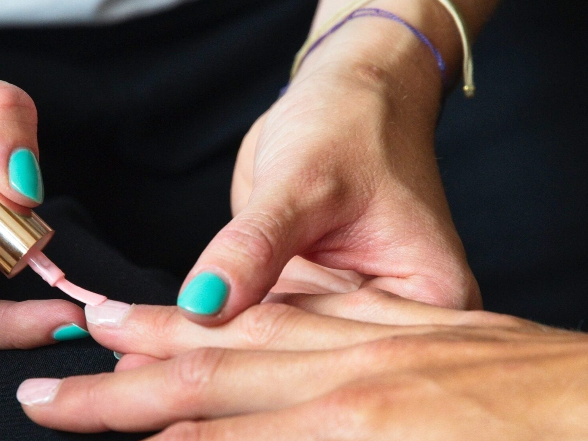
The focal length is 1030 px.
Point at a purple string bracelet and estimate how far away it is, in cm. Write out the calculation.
Location: (385, 16)
Edges: (318, 38), (433, 44)
Span in the image = sqrt((433 - 318)^2 + (44 - 38)^2) = 115 px
Real span ≈ 4.1 cm
Distance = focal length * real span / span in the image = 1030 * 4.1 / 115 = 36.7 cm
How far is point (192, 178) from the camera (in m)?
0.433
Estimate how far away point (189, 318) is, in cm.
26.8
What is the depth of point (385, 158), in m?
0.305
